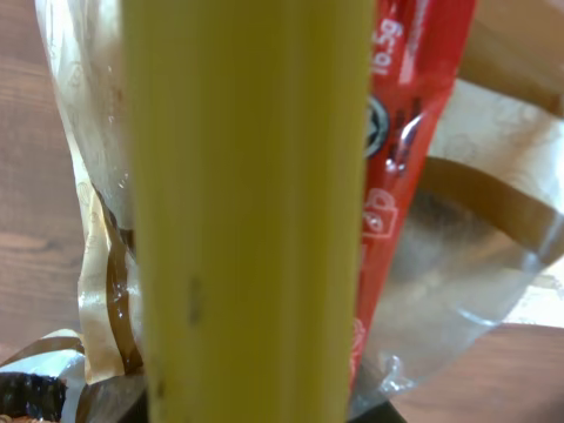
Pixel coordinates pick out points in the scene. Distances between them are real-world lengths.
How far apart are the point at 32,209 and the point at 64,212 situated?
30mm

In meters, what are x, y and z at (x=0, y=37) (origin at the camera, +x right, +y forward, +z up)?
(-0.250, 0.318, 0.156)

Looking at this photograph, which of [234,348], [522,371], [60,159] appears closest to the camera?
[234,348]

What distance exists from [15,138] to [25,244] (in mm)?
103

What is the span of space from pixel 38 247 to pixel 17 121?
0.396ft

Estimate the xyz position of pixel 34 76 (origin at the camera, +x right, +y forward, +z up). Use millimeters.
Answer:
(-225, 328, 123)

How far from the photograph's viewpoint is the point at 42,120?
335 millimetres

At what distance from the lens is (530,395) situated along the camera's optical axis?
0.452 meters

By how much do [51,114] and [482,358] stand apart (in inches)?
20.15

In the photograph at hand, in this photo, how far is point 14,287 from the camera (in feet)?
1.177

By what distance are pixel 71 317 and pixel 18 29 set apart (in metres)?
0.276

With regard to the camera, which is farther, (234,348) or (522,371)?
(522,371)

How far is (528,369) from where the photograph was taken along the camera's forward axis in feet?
1.462

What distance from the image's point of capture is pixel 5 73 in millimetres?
323

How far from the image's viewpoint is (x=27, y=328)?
14.48 inches

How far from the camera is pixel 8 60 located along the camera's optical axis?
12.66 inches

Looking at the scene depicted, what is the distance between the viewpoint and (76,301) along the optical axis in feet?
1.207

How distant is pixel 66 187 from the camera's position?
0.348 metres

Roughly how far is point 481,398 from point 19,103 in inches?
22.45

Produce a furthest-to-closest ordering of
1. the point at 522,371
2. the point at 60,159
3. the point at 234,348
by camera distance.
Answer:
the point at 522,371 → the point at 60,159 → the point at 234,348

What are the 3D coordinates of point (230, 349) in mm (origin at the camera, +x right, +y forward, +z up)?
(-6, 44, -16)
